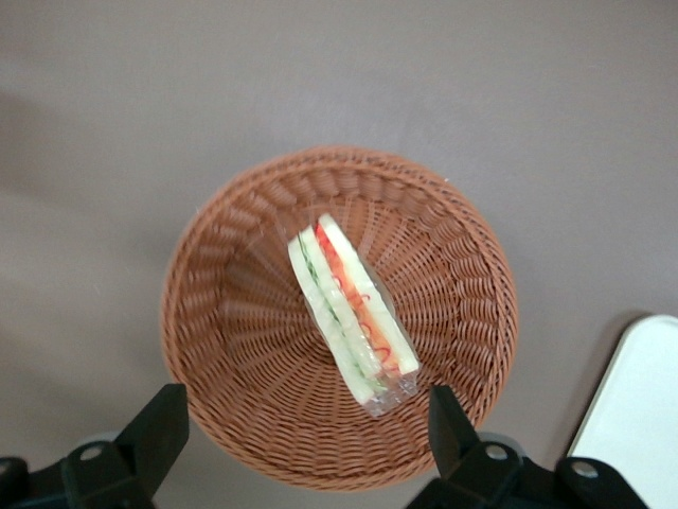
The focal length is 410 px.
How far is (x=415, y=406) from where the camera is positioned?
0.381 metres

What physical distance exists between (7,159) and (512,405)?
0.527 meters

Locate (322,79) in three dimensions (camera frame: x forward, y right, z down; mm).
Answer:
(360, -17, -159)

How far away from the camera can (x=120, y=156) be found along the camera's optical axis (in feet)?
1.215

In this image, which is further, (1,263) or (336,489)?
(1,263)

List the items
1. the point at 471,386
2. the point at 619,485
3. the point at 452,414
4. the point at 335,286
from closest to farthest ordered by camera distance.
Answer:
the point at 619,485
the point at 452,414
the point at 335,286
the point at 471,386

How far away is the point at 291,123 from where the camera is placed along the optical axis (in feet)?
1.198

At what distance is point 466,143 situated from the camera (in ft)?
1.202

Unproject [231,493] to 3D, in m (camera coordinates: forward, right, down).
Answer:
(0.417, -0.113, 0.238)

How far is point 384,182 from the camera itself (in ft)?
1.077

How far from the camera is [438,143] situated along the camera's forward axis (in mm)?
367

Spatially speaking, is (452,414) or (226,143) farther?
(226,143)

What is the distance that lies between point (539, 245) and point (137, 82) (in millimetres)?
392

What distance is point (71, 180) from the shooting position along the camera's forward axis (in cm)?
37.4

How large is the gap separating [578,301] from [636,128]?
0.533 ft

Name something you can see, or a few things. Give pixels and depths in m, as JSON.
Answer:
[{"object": "basket", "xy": [232, 349], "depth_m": 0.384}, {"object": "tray", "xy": [636, 415], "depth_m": 0.400}]

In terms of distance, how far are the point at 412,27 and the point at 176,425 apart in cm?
35.5

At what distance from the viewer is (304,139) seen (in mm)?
367
